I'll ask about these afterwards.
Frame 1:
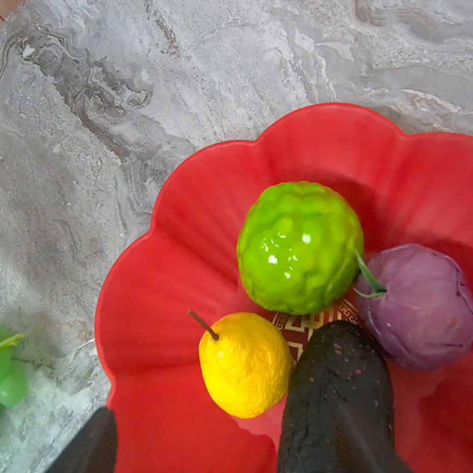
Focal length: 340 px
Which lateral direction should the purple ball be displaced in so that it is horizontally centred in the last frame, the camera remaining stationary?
Left
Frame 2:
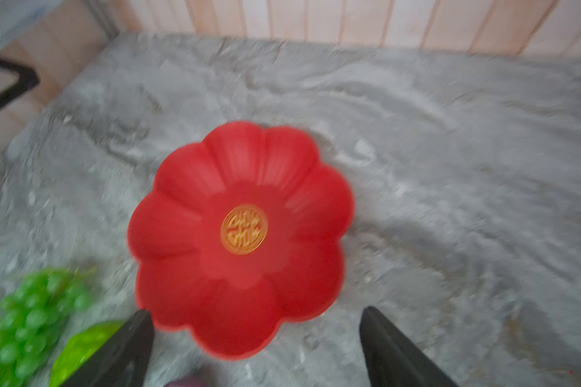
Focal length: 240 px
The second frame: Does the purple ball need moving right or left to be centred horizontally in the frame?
Right
